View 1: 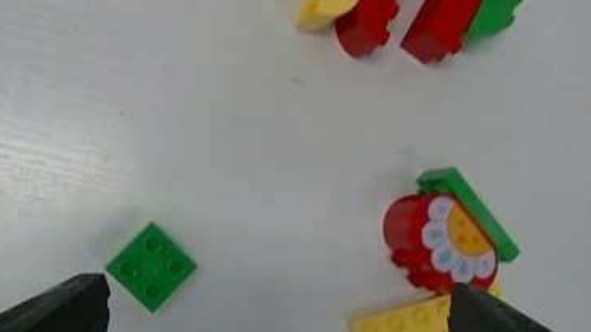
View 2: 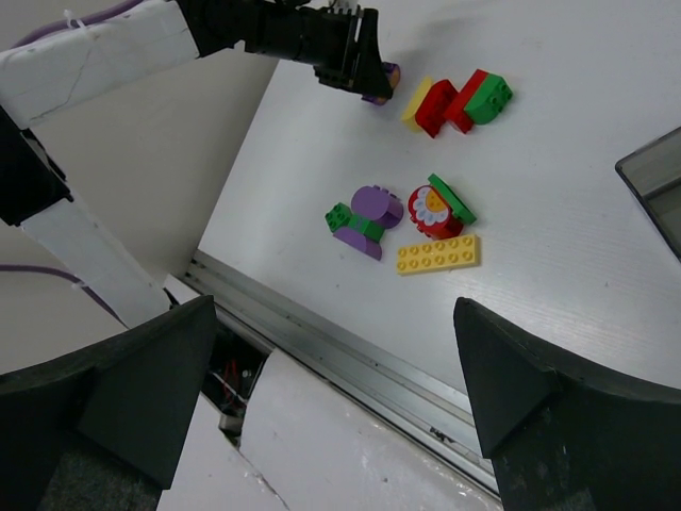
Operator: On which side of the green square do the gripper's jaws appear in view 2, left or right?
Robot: left
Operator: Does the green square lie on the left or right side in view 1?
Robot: left
